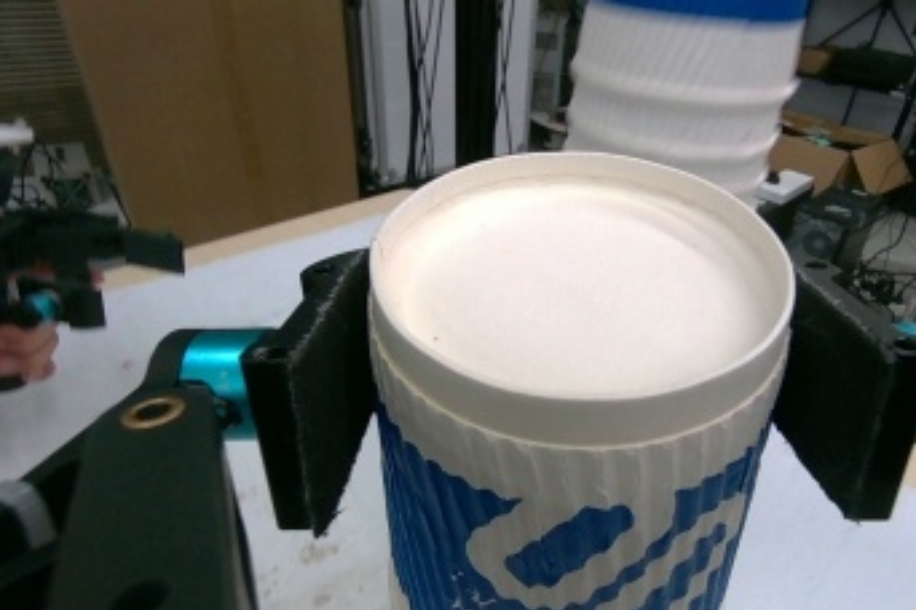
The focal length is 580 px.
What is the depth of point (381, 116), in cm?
203.0
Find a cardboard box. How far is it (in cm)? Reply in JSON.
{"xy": [850, 156], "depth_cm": 221.4}
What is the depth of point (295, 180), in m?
2.011
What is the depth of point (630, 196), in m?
0.100
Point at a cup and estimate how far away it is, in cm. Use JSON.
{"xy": [582, 276], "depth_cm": 8.4}
